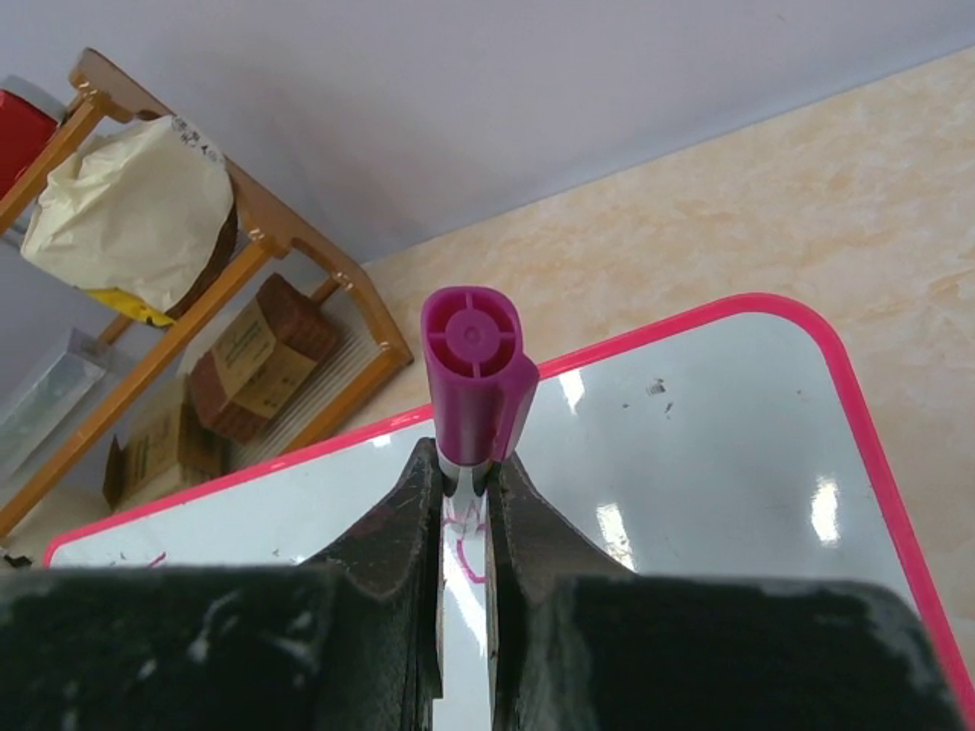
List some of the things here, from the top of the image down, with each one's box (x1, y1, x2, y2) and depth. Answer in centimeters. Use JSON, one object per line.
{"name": "white plastic bag", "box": [21, 117, 233, 312], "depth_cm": 42.9}
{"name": "brown cardboard box", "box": [189, 274, 340, 443], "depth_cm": 55.4}
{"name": "clear plastic container", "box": [0, 329, 113, 480], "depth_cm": 52.8}
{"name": "brown cardboard box", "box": [102, 378, 224, 512], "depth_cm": 58.3}

